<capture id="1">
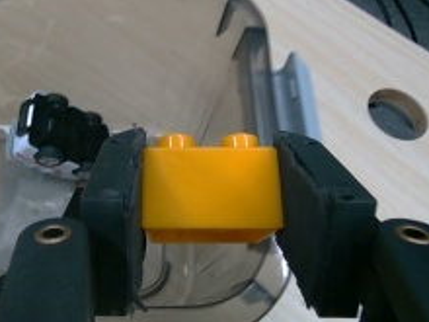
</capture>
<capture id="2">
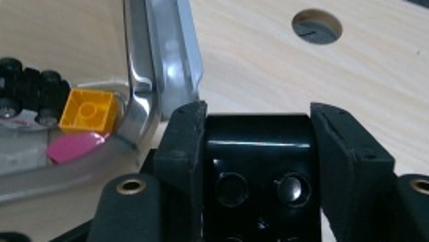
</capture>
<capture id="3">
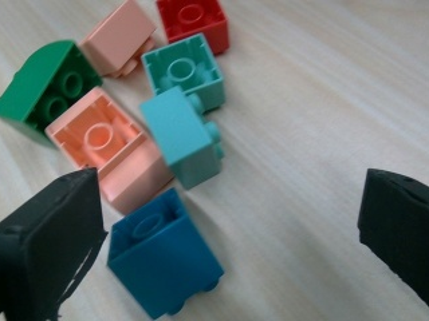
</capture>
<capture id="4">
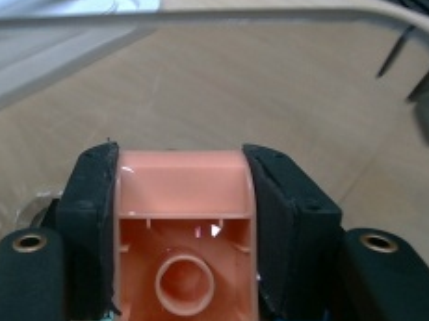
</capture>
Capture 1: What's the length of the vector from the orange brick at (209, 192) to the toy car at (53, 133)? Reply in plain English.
Straight-line distance, the orange brick at (209, 192) to the toy car at (53, 133): 0.176 meters.
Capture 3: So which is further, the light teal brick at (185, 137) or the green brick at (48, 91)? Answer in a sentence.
Between the light teal brick at (185, 137) and the green brick at (48, 91), the more distant from the lens is the green brick.
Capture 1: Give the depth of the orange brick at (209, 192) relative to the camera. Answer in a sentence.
Relative to the camera, the orange brick at (209, 192) sits at a depth of 0.092 meters.
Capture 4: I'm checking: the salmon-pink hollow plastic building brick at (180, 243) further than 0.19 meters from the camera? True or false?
False.
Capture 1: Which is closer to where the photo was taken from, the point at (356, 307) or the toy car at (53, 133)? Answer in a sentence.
Comparing how far the point at (356, 307) and the toy car at (53, 133) are from the camera, the nearer is the point at (356, 307).
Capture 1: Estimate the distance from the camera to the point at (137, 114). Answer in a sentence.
Relative to the camera, the point at (137, 114) sits at a depth of 0.300 meters.
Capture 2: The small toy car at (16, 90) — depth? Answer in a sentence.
The camera sees the small toy car at (16, 90) at a depth of 0.241 meters.
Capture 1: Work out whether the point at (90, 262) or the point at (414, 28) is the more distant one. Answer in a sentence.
Seen from the camera, of the point at (90, 262) and the point at (414, 28) the further one is the point at (414, 28).
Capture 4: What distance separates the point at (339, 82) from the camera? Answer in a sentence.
Measured from the camera, the point at (339, 82) is 0.206 meters away.
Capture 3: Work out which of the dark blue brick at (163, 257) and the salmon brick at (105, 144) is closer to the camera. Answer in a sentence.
When the dark blue brick at (163, 257) and the salmon brick at (105, 144) are compared by distance to the camera, the closer is the dark blue brick.
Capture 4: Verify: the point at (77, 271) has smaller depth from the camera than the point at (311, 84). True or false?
True.
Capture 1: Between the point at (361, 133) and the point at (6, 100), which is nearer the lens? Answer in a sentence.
Comparing how far the point at (6, 100) and the point at (361, 133) are from the camera, the nearer is the point at (6, 100).
